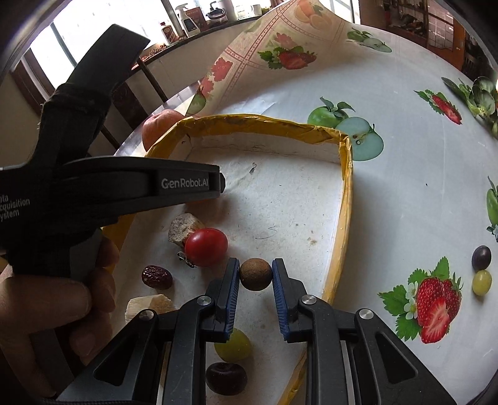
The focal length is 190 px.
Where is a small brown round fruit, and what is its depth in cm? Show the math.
Pixel: (256, 273)
Edge pixels: (256, 257), (256, 291)
Size in pixels = 291 − 257 = 34 px
Actual size ≈ 2.0 cm
Depth = focal length × actual size / size in pixels = 190 × 2.0 / 34 = 11.2 cm
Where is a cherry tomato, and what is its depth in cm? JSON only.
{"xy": [206, 247], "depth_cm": 13.4}
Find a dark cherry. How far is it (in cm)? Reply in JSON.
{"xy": [226, 378], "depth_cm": 8.8}
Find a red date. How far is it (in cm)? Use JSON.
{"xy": [156, 276], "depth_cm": 13.9}
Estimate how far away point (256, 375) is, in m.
0.10
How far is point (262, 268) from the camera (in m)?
0.11
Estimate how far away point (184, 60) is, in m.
0.78
